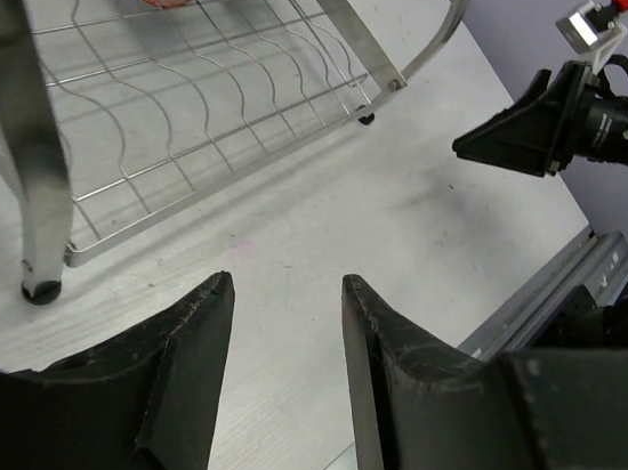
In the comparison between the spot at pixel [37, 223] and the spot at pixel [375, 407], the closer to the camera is the spot at pixel [375, 407].
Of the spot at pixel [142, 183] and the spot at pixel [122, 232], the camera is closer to the spot at pixel [122, 232].
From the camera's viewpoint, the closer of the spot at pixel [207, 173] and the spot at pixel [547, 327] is the spot at pixel [207, 173].
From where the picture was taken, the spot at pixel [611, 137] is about 0.402 meters away.
